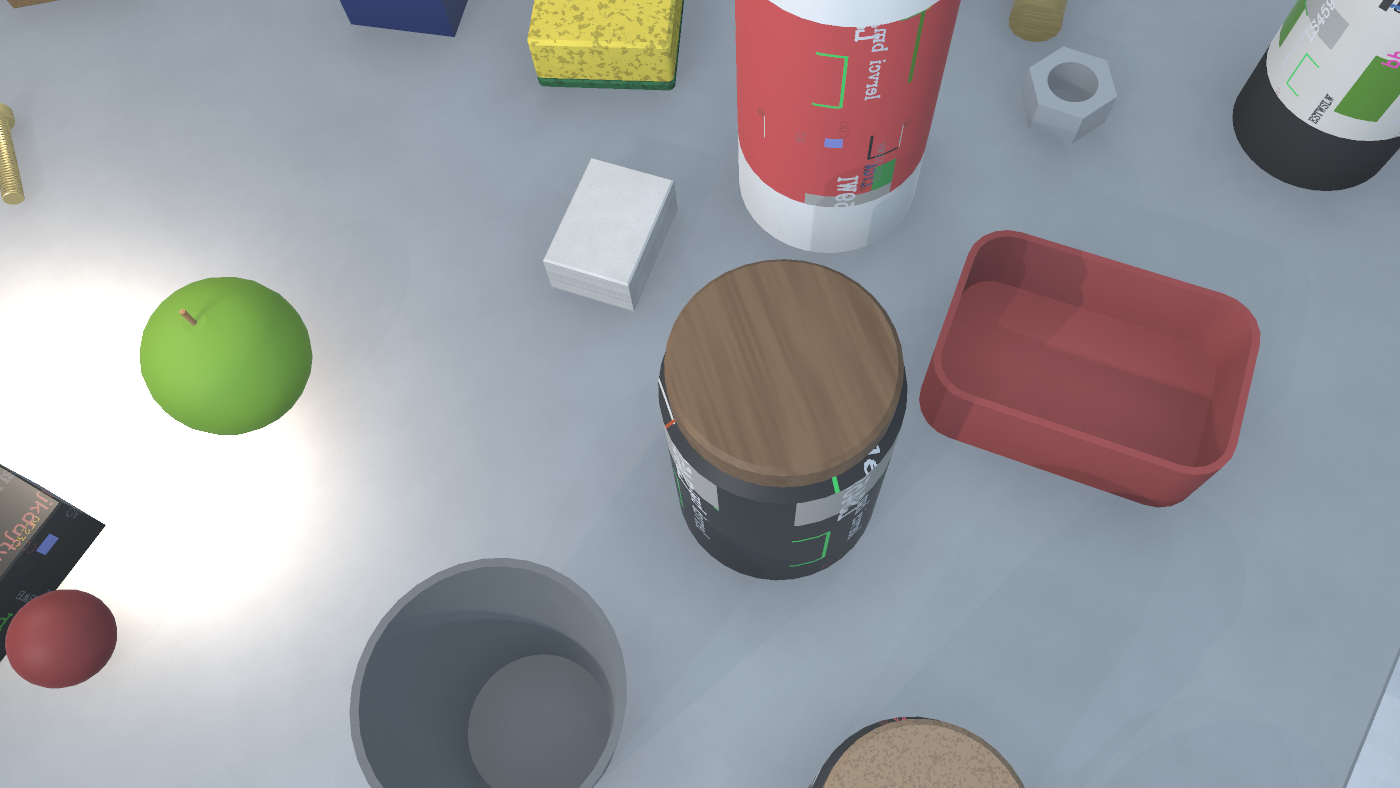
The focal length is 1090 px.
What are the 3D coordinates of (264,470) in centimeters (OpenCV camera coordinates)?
(-19.8, 3.5, 49.6)

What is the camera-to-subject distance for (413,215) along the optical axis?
1.796ft

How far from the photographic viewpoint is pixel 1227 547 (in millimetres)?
462

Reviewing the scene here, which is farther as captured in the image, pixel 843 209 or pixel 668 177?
pixel 668 177

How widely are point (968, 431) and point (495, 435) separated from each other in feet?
0.693

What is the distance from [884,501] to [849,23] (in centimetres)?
20.2

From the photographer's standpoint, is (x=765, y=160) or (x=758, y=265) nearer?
(x=758, y=265)

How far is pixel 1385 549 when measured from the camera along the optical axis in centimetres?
45.9

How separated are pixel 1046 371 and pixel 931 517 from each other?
3.46 inches

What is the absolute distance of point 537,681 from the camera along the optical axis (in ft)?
1.473

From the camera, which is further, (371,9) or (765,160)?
(371,9)

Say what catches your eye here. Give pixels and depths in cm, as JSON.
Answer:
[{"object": "nut", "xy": [1072, 78], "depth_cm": 55.1}, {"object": "ball", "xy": [61, 638], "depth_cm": 43.2}]

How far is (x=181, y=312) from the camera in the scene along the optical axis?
445 millimetres

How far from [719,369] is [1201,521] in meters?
0.242

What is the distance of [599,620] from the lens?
365mm

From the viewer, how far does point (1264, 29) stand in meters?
0.569

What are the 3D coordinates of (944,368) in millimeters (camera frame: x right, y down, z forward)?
(111, -12, 497)

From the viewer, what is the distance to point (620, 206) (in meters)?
0.512
